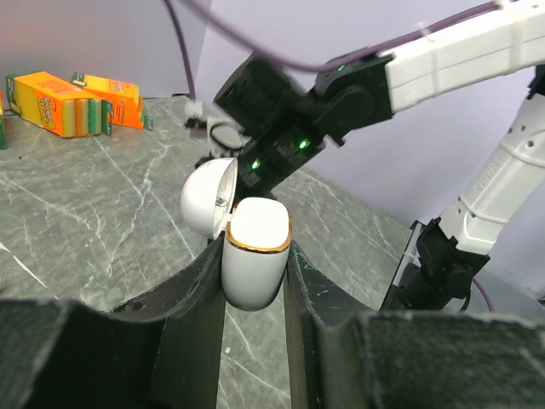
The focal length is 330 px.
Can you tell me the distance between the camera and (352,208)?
739mm

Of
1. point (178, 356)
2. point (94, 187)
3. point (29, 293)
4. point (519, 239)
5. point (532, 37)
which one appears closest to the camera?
point (178, 356)

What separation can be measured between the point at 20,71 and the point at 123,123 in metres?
0.195

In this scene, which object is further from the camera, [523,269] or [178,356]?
[523,269]

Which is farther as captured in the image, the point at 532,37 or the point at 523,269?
the point at 523,269

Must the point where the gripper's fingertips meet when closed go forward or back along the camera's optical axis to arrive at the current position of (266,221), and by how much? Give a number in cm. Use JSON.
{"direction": "back", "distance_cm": 3.1}

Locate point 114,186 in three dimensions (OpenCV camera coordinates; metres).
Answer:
(-0.255, -0.033, 0.538)

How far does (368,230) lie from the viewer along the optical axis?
2.244 feet

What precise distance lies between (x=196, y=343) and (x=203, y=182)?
5.0cm

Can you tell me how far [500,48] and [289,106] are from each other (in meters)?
0.195

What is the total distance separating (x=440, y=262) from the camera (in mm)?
451

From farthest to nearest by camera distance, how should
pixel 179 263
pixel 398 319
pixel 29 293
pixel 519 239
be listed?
pixel 519 239 → pixel 179 263 → pixel 29 293 → pixel 398 319

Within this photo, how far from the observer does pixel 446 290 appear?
0.460 m

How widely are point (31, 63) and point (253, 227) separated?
0.732 metres

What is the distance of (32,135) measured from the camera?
1.880 ft

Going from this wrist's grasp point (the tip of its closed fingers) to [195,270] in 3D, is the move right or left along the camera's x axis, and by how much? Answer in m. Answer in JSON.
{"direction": "left", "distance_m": 0.018}

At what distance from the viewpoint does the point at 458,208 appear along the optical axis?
439 mm

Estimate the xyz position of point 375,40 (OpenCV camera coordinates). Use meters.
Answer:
(0.219, -0.348, 0.693)

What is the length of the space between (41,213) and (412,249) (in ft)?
2.122

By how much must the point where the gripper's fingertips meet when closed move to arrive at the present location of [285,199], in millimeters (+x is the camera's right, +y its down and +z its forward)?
(35, -31, 524)

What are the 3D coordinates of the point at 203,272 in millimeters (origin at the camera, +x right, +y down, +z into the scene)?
(-21, 20, 102)

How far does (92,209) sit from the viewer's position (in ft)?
1.585

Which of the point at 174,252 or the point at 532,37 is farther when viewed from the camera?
the point at 174,252

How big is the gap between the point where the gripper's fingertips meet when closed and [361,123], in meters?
0.215

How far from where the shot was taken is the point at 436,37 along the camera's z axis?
30.1cm

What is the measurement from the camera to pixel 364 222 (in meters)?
0.703

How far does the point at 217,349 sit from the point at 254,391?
275 mm
